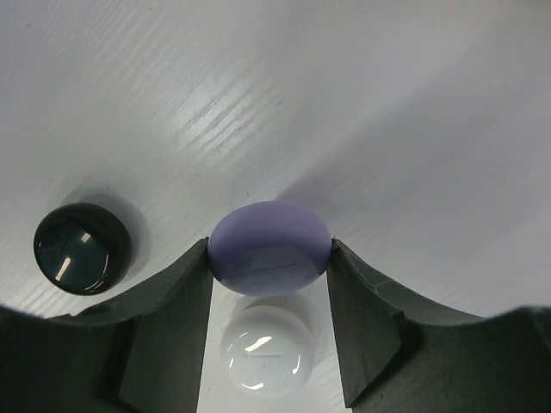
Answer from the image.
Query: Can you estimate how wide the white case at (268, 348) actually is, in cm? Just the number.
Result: 5
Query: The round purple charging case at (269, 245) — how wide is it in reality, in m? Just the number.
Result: 0.05
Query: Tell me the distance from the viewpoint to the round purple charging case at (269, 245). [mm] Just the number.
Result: 123
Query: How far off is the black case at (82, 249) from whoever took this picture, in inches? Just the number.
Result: 6
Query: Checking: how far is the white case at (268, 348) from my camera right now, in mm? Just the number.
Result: 165
